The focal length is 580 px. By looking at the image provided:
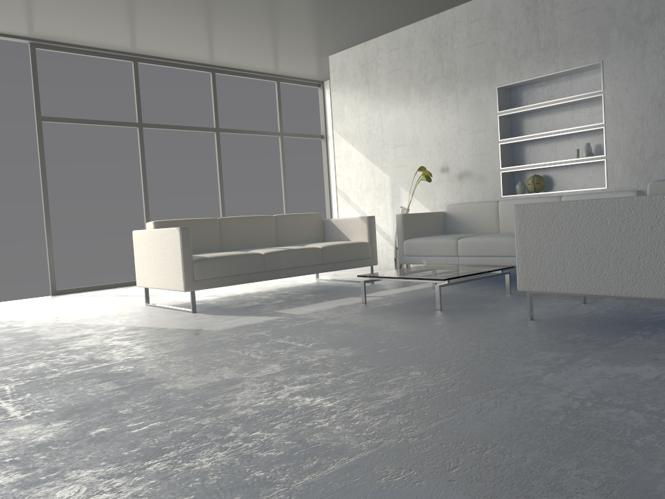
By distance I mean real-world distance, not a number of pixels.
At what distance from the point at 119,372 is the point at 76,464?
964 millimetres

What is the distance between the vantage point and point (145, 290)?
14.7ft

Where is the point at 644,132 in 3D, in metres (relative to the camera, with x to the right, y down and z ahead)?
(2.31, -0.87, 4.27)

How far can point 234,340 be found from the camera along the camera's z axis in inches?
115

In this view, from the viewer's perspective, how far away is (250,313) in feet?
12.3

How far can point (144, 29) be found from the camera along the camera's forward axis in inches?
216

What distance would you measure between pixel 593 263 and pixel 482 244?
1801 millimetres

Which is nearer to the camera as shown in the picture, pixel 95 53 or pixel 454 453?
pixel 454 453

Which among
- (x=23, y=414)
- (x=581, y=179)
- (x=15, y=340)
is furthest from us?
(x=581, y=179)

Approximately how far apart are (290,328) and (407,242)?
2.10 m

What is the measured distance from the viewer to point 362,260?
4.99 metres

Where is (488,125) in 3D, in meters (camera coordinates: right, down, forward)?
(1.42, -1.13, 5.25)

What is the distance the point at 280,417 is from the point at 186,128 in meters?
5.53

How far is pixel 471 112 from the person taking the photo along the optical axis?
5.37 metres

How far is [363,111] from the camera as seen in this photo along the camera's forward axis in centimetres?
642

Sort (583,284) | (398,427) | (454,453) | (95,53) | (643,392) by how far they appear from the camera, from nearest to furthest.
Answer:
(454,453) < (398,427) < (643,392) < (583,284) < (95,53)

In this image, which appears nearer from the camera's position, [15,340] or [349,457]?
[349,457]

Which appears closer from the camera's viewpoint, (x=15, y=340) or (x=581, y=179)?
(x=15, y=340)

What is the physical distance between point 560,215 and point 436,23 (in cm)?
352

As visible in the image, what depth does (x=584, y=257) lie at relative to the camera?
8.65 ft

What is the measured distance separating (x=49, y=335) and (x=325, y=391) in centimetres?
220

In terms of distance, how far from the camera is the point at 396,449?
1416mm

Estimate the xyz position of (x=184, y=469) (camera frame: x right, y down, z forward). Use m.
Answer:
(-0.35, 0.53, 1.38)
